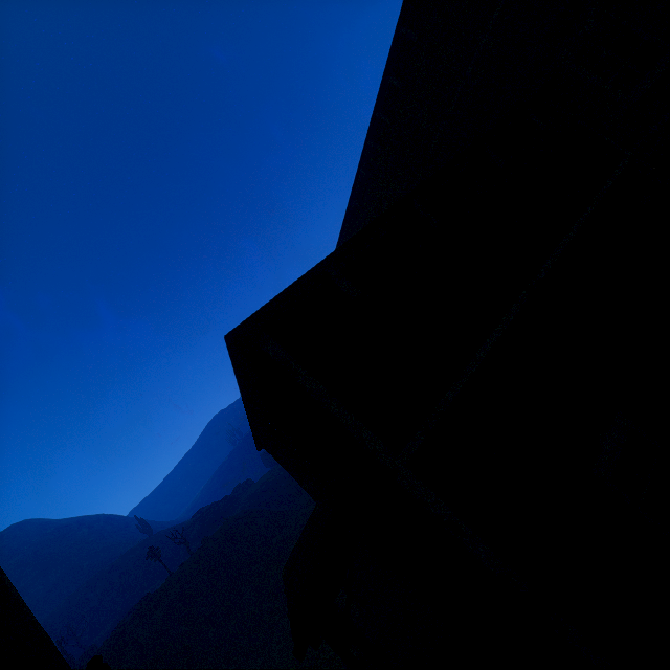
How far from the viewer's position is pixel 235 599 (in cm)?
2323

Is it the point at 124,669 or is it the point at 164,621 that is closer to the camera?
the point at 124,669

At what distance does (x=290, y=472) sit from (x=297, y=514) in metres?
23.9

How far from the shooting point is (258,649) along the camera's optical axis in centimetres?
1934

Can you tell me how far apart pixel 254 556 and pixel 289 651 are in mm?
12871

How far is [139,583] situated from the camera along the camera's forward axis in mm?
43438

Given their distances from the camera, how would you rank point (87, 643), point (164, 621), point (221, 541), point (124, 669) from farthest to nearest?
1. point (87, 643)
2. point (221, 541)
3. point (164, 621)
4. point (124, 669)

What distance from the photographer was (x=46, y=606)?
156 ft

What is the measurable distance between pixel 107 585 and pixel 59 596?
1295 cm

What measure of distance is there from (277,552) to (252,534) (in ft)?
17.2

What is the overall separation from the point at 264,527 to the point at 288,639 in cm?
1531

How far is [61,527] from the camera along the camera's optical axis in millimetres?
63750

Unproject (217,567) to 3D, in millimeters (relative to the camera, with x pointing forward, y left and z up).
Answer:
(26469, 9305, -18404)

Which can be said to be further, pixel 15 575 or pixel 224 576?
pixel 15 575

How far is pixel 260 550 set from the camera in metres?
28.2

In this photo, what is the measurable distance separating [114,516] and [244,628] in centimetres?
6916

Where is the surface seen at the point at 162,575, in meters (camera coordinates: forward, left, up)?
(45.06, 23.16, -32.32)

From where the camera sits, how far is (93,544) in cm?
5875

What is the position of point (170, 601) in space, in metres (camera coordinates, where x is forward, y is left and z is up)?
(24.23, 11.93, -19.27)

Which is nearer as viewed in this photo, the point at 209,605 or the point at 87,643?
the point at 209,605

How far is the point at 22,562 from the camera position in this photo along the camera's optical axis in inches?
2117

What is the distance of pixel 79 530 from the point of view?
62.9 m

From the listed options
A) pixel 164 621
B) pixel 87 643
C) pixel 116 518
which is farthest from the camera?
pixel 116 518
